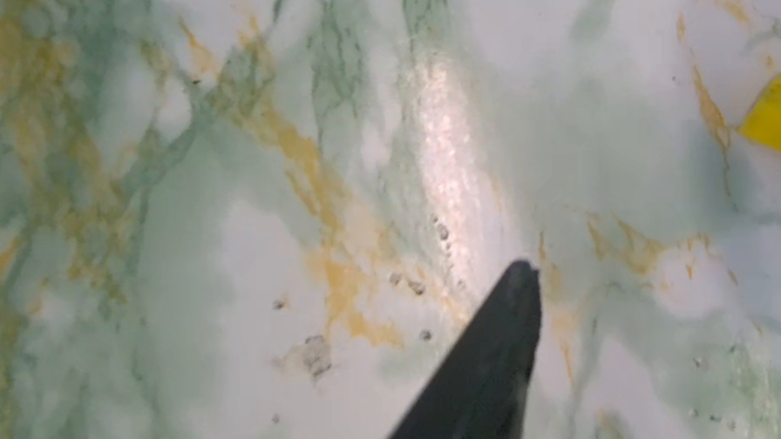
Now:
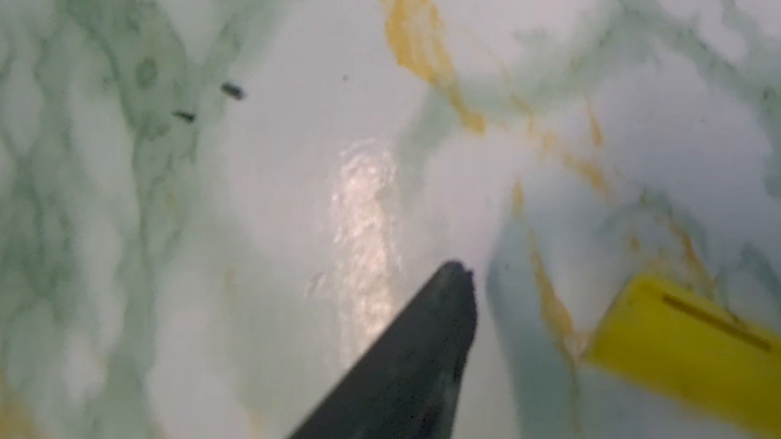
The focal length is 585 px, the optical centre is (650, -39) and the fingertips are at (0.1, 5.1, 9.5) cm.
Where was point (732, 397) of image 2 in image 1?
out of view
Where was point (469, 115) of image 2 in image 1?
out of view
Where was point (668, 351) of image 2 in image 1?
out of view
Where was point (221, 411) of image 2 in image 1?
[472, 178]
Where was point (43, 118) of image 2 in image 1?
out of view
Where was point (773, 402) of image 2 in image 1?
out of view
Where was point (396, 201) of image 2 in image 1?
[591, 31]
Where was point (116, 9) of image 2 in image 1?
out of view
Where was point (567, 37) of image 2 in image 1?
out of view
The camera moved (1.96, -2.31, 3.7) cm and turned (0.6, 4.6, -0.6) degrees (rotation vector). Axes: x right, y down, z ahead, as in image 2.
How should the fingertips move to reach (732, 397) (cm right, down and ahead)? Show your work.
Same point in image 1: out of view, so can't triangulate
Depth ≈ 9.4 cm
Right of the camera ≈ 1.3 cm
Down from the camera ≈ 6.6 cm
Offset = (right, down, depth) - fingertips = (1.3, 6.6, 9.4) - (0.1, 5.1, 9.5) = (1.2, 1.5, -0.1) cm
If I closed now, would that point be between the fingertips? maybe
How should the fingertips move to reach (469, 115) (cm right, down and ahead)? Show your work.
Same point in image 1: out of view, so can't triangulate
Depth ≈ 10.7 cm
Right of the camera ≈ -3.3 cm
Down from the camera ≈ 2.6 cm
Offset = (right, down, depth) - fingertips = (-3.3, 2.6, 10.7) - (0.1, 5.1, 9.5) = (-3.4, -2.5, 1.2) cm
If I closed now, would that point be between the fingertips? no
